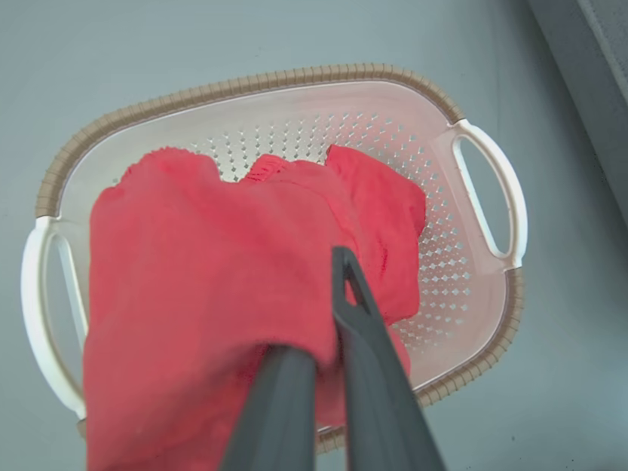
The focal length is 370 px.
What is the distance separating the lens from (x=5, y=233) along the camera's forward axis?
36.6 centimetres

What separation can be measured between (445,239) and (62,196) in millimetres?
281

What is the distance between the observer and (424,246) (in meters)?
0.339

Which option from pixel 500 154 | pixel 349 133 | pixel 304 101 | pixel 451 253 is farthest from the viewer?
pixel 349 133

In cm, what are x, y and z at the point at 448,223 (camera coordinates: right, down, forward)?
(11.5, -1.0, 30.6)

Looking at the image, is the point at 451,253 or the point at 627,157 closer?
the point at 451,253

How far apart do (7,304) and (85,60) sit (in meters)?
0.263

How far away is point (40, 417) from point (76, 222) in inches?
8.71

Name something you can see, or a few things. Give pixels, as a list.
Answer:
- plain bright red soft garment (196,274)

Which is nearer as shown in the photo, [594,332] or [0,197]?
[0,197]

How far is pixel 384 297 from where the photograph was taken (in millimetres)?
275

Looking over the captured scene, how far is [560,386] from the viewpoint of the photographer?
39.6 centimetres

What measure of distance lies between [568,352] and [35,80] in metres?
0.662

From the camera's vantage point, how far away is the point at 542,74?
0.472 metres

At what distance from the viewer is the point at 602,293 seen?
0.423 meters

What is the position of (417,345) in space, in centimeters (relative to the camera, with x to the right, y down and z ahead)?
(8.4, 9.0, 29.4)

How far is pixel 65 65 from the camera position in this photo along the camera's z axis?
40.0 cm

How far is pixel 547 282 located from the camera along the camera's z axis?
1.370 ft
